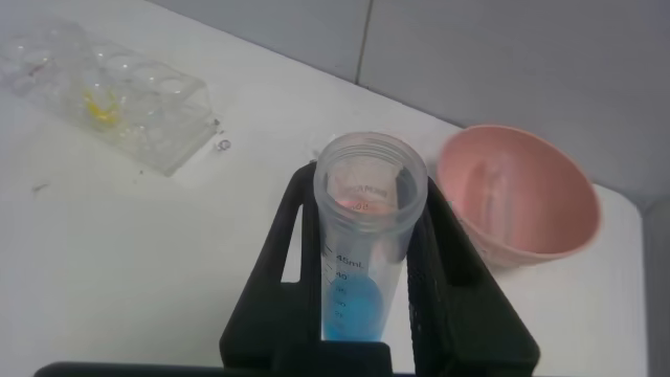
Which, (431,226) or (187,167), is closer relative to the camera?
(431,226)

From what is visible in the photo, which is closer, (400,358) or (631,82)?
(400,358)

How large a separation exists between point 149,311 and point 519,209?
0.366 metres

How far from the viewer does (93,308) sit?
28.2 centimetres

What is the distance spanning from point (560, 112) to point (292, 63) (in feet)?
1.168

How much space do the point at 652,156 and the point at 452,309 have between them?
17.34 inches

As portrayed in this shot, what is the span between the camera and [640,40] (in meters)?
0.302

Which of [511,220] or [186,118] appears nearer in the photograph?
[511,220]

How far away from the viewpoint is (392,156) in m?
0.115

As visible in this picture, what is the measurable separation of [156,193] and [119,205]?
3.6cm

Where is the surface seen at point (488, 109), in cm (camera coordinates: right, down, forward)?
(19.3, -10.2, 41.9)

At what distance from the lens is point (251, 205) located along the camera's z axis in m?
0.355

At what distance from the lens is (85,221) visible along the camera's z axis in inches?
12.88

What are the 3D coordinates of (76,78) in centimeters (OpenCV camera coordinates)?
(-33.1, -14.8, 43.5)

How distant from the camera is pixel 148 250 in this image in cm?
31.6

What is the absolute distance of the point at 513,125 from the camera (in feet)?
1.370

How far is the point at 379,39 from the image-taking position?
0.422 metres

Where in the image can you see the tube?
(361, 262)
